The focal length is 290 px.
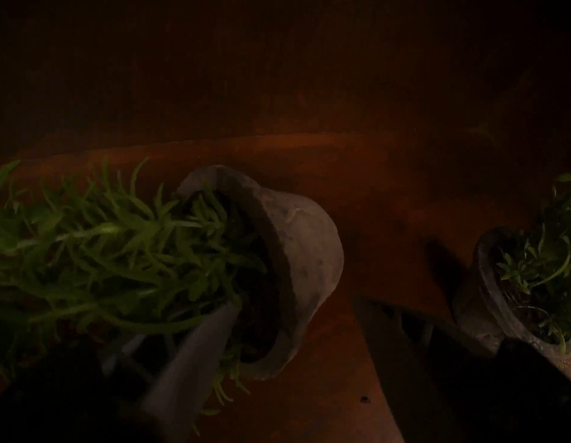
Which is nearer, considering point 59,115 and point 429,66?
point 59,115

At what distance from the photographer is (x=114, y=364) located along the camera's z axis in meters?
0.066

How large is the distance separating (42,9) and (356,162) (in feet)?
0.886

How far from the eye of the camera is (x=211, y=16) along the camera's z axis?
0.170 m

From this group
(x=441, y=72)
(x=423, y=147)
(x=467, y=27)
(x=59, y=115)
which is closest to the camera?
(x=59, y=115)

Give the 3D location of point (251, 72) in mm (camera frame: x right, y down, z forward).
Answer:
(-26, -113, 215)

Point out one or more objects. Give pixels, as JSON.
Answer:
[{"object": "grey pot", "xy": [288, 237]}]

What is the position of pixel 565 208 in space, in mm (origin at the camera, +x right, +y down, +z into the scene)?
(142, -7, 123)

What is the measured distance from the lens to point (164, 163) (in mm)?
229

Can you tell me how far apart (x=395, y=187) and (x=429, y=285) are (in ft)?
0.336

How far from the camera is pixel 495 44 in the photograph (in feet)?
0.873

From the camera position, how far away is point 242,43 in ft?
0.632

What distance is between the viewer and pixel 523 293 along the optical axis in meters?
0.157

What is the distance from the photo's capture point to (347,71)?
243 millimetres

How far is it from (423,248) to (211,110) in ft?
0.695

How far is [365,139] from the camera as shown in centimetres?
31.2

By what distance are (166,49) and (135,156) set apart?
0.088m

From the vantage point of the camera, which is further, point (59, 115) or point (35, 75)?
point (59, 115)
